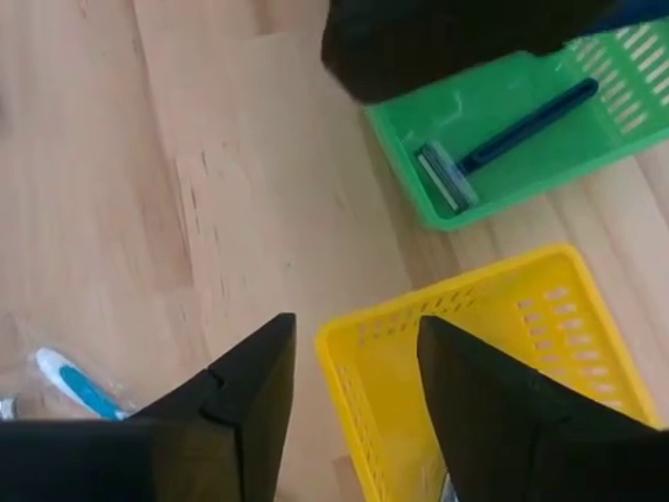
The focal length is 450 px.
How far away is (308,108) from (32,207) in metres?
0.164

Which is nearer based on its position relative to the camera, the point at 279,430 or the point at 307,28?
the point at 279,430

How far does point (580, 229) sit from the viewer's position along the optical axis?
247mm

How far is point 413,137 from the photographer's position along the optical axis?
0.836ft

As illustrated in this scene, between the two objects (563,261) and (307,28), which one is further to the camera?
(307,28)

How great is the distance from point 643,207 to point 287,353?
24.5cm

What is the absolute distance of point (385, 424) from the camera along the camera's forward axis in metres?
0.219

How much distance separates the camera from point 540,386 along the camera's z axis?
6.9 centimetres

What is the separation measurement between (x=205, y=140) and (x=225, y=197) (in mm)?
37

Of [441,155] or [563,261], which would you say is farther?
[441,155]

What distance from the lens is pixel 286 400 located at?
0.091m

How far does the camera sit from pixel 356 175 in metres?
0.252

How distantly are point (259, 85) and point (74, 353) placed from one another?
7.02 inches

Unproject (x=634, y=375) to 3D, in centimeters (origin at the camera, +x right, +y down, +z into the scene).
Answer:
(11.5, 4.8, 17.4)

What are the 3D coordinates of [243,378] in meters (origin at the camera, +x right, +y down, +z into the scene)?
(-0.014, 0.020, 0.071)

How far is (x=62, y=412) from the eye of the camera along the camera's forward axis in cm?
22.0

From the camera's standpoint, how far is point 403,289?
0.237 metres

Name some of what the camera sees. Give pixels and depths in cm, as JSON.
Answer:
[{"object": "dark blue razor", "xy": [509, 133], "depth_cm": 24.6}, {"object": "yellow bin", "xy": [516, 318], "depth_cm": 22.7}]
